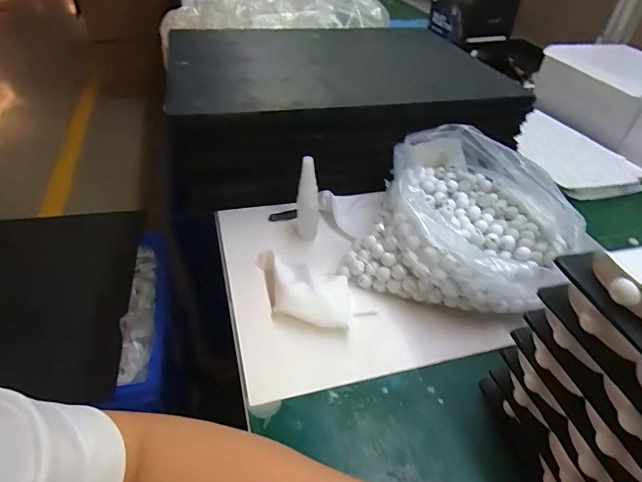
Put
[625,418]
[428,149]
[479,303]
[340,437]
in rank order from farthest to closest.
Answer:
[428,149]
[479,303]
[340,437]
[625,418]

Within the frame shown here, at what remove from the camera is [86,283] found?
0.929 m

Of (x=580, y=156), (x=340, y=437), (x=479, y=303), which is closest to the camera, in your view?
(x=340, y=437)

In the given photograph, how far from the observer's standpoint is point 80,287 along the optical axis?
0.927 metres

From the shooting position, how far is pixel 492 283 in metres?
0.418

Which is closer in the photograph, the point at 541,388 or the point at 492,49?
the point at 541,388

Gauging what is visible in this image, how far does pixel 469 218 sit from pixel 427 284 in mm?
117

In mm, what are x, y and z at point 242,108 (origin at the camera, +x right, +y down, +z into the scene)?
(-91, -153, 478)

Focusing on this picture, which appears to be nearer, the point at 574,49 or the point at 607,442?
the point at 607,442

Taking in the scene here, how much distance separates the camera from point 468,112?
1.891 feet

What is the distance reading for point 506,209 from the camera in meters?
0.513

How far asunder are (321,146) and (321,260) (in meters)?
0.155

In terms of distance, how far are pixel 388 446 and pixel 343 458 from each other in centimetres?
4.0

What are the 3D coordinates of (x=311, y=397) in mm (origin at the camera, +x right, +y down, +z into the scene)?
(-8, 138, 363)

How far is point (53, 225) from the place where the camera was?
88.9 centimetres

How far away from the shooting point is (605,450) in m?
0.251

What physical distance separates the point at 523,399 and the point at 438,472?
0.089 metres

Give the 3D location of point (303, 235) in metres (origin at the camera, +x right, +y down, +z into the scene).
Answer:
(-0.023, -0.007, 0.535)

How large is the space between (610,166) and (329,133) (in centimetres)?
49.7

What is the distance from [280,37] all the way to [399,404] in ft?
2.088

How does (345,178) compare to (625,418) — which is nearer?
(625,418)

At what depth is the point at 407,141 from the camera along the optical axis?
54.9cm

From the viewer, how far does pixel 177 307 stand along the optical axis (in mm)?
1099
